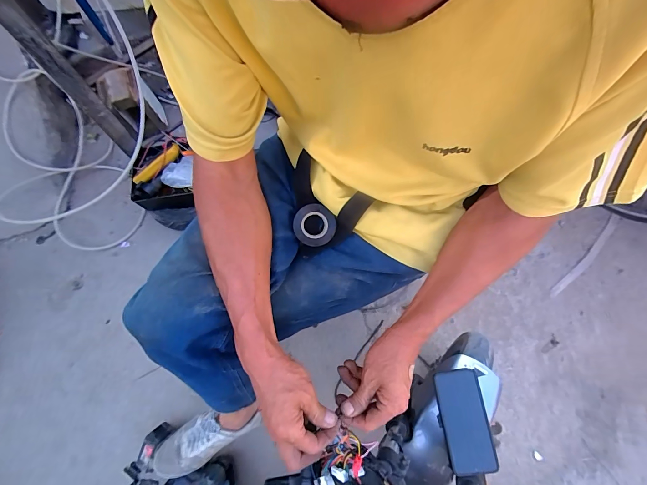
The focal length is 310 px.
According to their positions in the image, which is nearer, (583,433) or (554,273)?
(583,433)

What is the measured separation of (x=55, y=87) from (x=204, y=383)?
1353mm

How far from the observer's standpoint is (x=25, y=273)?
105.0cm

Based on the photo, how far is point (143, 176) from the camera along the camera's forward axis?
95.3 centimetres

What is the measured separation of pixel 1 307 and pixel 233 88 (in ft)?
3.94

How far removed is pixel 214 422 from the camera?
0.68 metres

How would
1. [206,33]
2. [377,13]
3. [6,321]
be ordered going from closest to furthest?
[377,13]
[206,33]
[6,321]

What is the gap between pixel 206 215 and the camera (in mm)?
381

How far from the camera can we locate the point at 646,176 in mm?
290

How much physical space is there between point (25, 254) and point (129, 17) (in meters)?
0.94

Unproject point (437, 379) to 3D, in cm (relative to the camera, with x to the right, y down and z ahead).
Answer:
(21.5, 25.7, 57.7)

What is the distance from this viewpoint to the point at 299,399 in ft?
1.21

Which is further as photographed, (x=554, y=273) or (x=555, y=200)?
(x=554, y=273)

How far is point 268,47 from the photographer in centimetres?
27.1

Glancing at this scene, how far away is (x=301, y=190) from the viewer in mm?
454

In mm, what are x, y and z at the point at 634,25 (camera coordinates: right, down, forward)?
(161, -113, 159)

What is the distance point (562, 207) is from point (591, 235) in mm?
956

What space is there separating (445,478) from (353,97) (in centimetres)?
70.5

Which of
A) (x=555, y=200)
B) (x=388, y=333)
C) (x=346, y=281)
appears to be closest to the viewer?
(x=555, y=200)

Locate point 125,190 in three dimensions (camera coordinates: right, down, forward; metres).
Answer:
(-0.740, -0.194, 1.155)

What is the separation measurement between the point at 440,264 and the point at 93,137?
1354 mm

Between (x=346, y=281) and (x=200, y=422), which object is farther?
(x=200, y=422)

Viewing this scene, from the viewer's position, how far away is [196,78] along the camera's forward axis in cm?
31.3
